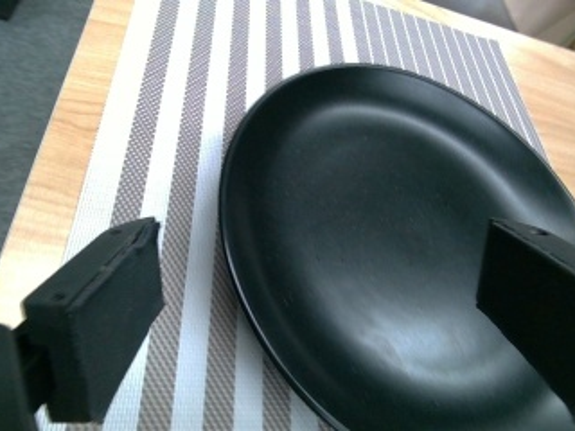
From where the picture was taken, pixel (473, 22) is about 357 mm away.
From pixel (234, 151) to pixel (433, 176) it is 127 mm.
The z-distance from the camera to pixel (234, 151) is 167 mm.
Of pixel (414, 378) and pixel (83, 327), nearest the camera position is pixel (83, 327).
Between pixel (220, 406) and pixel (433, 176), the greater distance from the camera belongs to pixel (433, 176).
